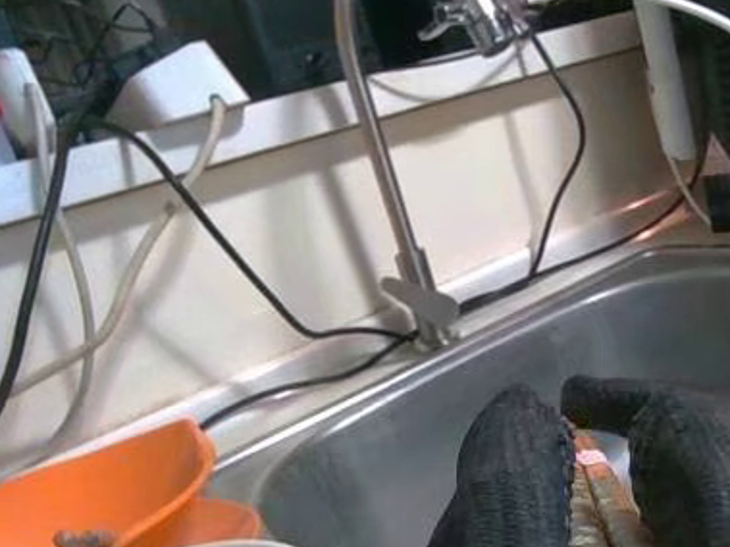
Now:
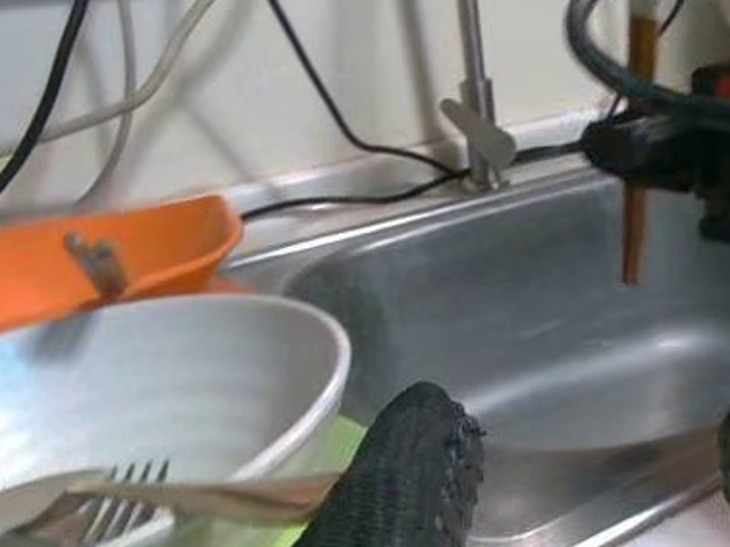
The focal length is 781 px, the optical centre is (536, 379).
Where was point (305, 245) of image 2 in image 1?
[275, 438]
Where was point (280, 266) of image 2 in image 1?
[255, 465]
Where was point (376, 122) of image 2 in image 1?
[323, 307]
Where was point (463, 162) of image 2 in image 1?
[411, 325]
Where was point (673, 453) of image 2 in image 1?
out of view
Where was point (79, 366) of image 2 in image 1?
out of view
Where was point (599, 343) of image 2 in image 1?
hidden
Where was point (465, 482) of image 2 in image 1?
on the gripper
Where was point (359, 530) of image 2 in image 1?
on the gripper
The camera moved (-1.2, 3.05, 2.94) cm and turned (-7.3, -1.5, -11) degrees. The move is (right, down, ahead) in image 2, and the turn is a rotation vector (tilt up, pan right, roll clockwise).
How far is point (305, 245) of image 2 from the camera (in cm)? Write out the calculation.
Same point in image 1: (275, 438)
Lens distortion: small
Without the rotation = (275, 438) rotated by (7.3, 1.5, 11) degrees = (300, 290)
Parallax in y = 290 − 245 = 45 px
Pixels from centre = 290 − 379 = -89 px
Depth = (focal length × move down − pixels from centre × move ahead) ÷ parallax = (781 × 3.05 − (-89) × 2.94) ÷ 45 = (2382.05 − (-261.66)) ÷ 45 = 2643.71 ÷ 45 = 58.7 cm
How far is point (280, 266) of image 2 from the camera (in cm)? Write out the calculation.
Same point in image 1: (255, 465)
Lens distortion: small
Without the rotation = (255, 465) rotated by (7.3, 1.5, 11) degrees = (277, 313)
Parallax in y = 313 − 266 = 47 px
Pixels from centre = 313 − 379 = -66 px
Depth = (focal length × move down − pixels from centre × move ahead) ÷ parallax = (781 × 3.05 − (-66) × 2.94) ÷ 47 = (2382.05 − (-194.04)) ÷ 47 = 2576.09 ÷ 47 = 54.8 cm
